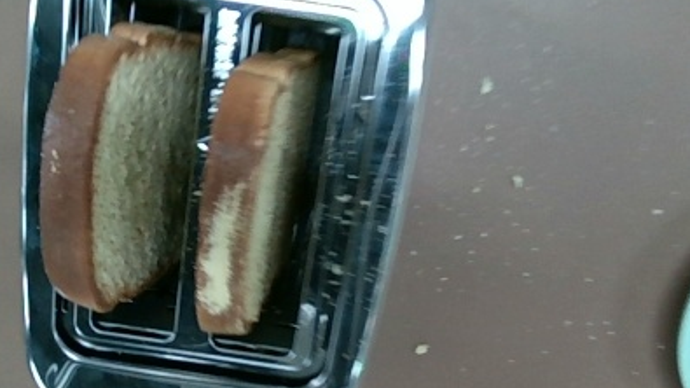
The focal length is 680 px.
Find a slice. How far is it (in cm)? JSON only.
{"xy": [121, 116], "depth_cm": 23.5}
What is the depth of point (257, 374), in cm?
29.5
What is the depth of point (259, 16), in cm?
25.2
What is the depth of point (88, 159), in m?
0.22
